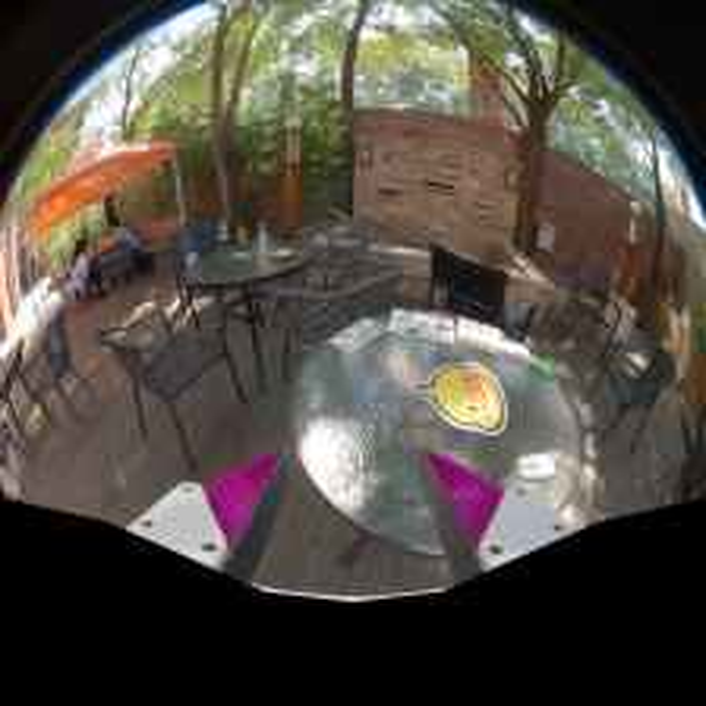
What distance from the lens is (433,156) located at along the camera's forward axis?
10.486 feet

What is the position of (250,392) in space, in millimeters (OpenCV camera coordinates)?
(-649, 254, 1648)

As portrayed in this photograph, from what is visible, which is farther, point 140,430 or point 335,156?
point 335,156

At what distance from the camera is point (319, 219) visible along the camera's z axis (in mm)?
3631

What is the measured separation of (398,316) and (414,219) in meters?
3.643

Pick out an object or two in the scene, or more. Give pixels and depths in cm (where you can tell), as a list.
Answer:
- dark chair (468, 285): 126.9 cm
- small dark mouse (537, 468): 43.2 cm
- round glass table (364, 436)

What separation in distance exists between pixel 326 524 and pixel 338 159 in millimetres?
4028

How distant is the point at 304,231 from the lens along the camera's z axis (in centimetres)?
215.4

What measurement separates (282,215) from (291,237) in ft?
2.690

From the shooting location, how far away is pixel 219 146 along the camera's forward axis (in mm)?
2897

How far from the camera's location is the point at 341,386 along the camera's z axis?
2.105 ft

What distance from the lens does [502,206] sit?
10.956ft

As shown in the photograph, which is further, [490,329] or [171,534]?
[490,329]

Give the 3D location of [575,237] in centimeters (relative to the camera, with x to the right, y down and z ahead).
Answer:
(388.9, -200.1, 327.0)

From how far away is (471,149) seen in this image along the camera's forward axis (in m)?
2.953

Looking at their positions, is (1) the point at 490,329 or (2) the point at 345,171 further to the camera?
(2) the point at 345,171

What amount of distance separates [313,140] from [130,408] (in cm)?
376.0

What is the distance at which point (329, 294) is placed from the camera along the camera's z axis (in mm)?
1070
